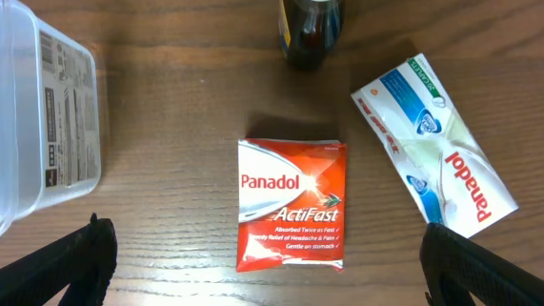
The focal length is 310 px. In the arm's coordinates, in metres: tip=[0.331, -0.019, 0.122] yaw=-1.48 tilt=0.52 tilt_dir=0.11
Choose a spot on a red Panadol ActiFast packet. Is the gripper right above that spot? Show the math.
Red Panadol ActiFast packet: at (292, 205)
Where the gripper would land: (269, 203)
Error right in the picture ~ 0.014 m
Error up in the picture ~ -0.001 m
Picture right, in the arm's axes = (cos(yaw), sin(yaw)) = (cos(-1.48), sin(-1.48)) = (0.091, -0.996)
Picture up, in the arm's axes = (-sin(yaw), cos(yaw)) = (0.996, 0.091)
Move = error right * picture right + error up * picture up = 0.014 * (0.091, -0.996) + (-0.001) * (0.996, 0.091) = (0.000, -0.014) m
Target = tip + move = (0.331, -0.019) + (0.000, -0.014) = (0.331, -0.033) m
Distance to move = sqrt(0.000**2 + (-0.014)**2) = 0.014 m
Lined up (within 0.02 m)? 0.014 < 0.02, so yes
